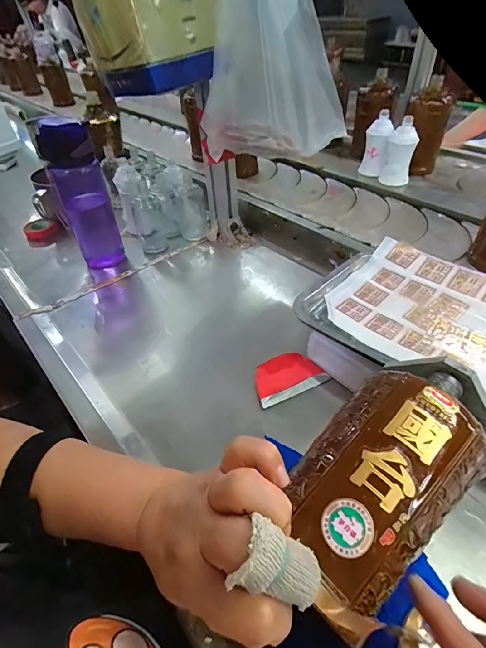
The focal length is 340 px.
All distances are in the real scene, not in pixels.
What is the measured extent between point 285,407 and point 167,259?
38.4cm

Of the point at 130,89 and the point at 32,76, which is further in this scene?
the point at 32,76

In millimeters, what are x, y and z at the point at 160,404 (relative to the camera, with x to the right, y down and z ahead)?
(-187, 183, 780)

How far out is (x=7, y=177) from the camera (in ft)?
3.325

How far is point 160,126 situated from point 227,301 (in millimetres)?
743

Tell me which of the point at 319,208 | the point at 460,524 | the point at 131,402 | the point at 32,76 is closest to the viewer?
the point at 460,524

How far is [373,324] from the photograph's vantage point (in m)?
0.419

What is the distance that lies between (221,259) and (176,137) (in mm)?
639

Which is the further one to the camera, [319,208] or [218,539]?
[319,208]

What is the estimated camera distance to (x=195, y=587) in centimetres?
16.7

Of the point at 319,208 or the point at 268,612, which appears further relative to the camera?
the point at 319,208

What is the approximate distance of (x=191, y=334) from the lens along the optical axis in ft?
2.473

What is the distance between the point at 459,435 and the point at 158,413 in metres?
0.667

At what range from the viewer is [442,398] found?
0.732 feet

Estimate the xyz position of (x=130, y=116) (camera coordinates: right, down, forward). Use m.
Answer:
(-0.389, -0.716, 1.191)

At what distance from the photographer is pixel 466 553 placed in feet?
0.940

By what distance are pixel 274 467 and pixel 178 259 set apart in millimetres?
530

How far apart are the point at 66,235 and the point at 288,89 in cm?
51.0

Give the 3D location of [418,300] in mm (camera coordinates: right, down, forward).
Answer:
(230, -31, 451)

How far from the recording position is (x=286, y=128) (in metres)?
0.488

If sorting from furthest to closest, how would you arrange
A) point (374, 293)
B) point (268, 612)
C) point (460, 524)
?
point (374, 293), point (460, 524), point (268, 612)

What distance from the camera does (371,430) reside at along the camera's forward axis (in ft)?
0.722

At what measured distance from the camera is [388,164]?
720 millimetres
